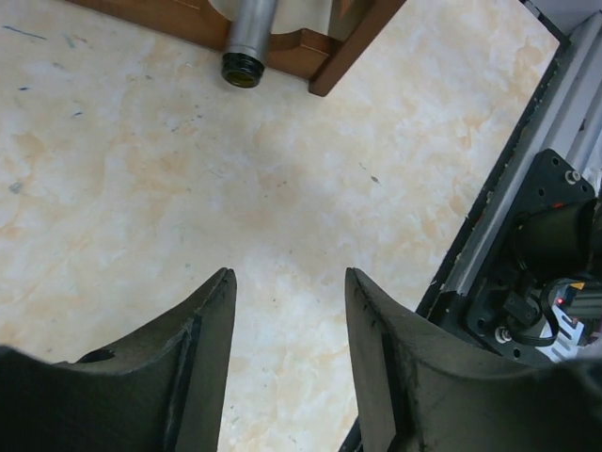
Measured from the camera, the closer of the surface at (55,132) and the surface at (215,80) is the surface at (55,132).
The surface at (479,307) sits 32.5 cm from the camera.
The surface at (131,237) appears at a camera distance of 25.3 cm.
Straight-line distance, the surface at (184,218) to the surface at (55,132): 9.6 cm.
